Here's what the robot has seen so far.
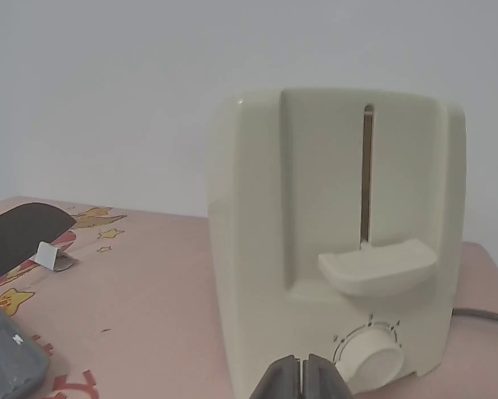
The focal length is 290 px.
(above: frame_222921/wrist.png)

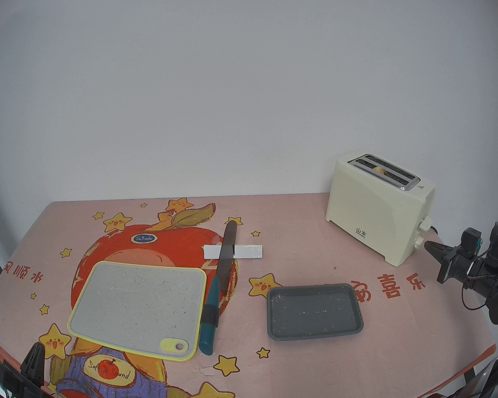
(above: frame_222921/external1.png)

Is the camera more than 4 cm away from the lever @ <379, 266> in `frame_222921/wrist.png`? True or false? True.
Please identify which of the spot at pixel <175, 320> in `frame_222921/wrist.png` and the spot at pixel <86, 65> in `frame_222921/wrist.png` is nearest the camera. Going with the spot at pixel <175, 320> in `frame_222921/wrist.png`.
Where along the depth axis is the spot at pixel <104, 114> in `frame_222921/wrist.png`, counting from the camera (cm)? Looks like 56.6 cm.
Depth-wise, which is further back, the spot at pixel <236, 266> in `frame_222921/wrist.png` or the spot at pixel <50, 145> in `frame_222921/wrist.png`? The spot at pixel <50, 145> in `frame_222921/wrist.png` is more distant.
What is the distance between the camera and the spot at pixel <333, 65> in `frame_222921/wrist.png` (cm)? I'd estimate 34.6 cm.
